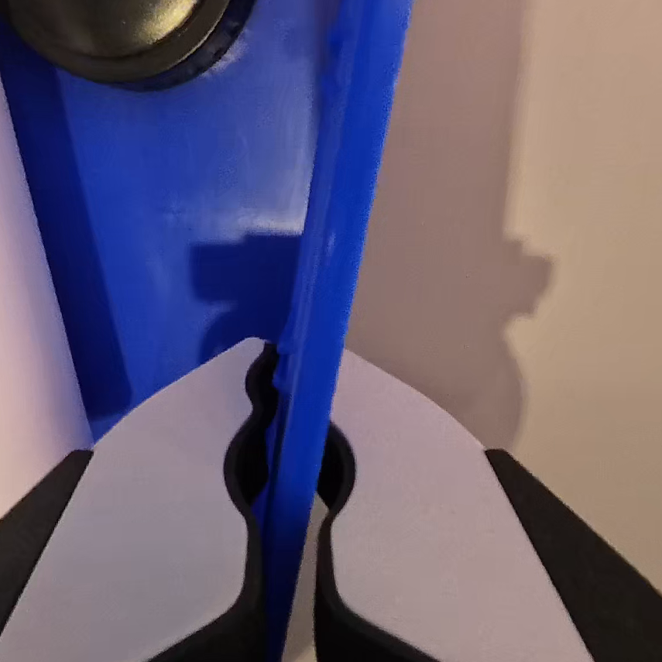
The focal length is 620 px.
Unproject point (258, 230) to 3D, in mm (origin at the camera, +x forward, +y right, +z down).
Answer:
(169, -20, -26)

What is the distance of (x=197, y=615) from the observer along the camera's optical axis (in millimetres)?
67

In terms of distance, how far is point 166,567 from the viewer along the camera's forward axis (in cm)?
7.4

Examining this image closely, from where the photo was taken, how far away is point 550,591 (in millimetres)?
73

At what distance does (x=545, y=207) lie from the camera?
6.64 inches

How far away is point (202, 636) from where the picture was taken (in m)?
0.07

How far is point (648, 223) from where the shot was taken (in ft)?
0.55

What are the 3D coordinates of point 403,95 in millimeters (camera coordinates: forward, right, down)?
(164, 18, -58)

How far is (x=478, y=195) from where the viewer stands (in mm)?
169

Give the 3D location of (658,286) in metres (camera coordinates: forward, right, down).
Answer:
(0.172, 0.086, -0.010)

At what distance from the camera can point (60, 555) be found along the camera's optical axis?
75 millimetres

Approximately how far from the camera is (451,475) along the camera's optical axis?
3.61 inches
